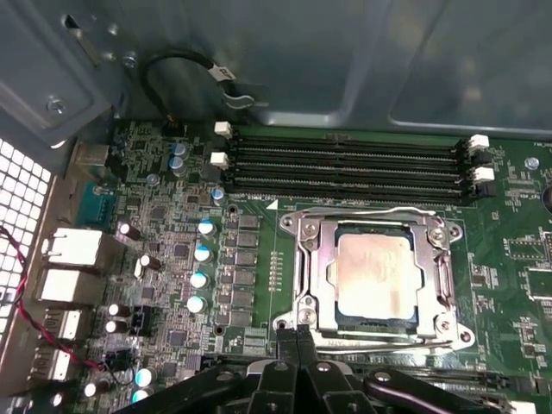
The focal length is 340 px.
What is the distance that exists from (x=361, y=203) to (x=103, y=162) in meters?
0.144

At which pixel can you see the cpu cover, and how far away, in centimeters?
(315, 258), 18.3 centimeters

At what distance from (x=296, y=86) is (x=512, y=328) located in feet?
0.560

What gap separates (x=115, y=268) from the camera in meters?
0.185

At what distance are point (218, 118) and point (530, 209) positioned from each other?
0.193 m

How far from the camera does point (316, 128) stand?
21.5 centimetres

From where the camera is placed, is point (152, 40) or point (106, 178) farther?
point (106, 178)

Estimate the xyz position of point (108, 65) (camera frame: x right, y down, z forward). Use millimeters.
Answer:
(-77, -67, 157)

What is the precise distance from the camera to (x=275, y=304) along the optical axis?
18.0 cm

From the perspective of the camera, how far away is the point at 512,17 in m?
0.136

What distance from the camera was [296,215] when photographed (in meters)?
0.195

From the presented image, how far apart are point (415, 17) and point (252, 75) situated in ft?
0.266

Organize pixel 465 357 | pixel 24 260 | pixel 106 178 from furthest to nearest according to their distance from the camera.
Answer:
pixel 106 178
pixel 465 357
pixel 24 260

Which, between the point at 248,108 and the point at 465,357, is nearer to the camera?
the point at 465,357

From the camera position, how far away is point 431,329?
0.557 feet

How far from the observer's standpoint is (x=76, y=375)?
0.532 ft

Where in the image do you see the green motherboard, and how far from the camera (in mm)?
(260, 216), 196 mm

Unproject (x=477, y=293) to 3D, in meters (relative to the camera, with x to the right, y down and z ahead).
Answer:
(0.109, 0.044, 0.181)

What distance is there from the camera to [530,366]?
0.556 ft
